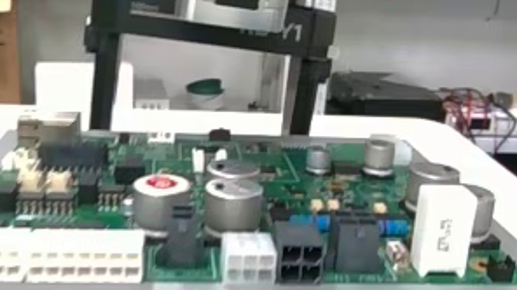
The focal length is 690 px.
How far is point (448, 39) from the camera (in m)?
2.878
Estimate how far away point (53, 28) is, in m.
2.630
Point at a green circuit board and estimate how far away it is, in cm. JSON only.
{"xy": [283, 175], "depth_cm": 28.7}
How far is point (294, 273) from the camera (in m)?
0.202
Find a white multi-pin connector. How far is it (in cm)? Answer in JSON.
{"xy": [240, 257], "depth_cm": 19.9}
